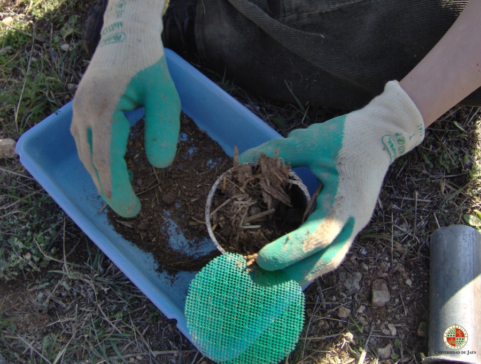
Let's figure out how wide the green rubber glove at (341, 179) is.
=> 0.101 m
Planning a pinch grasp: is the blue plastic tray narrower than the 0.3 m finger gap?
=> yes
How far do you reckon the green rubber glove at (341, 179) is from the blue plastic tray at (86, 201)?
=> 0.266 m
checking depth order, the green rubber glove at (341, 179) or the blue plastic tray nearer the camera?
=> the green rubber glove
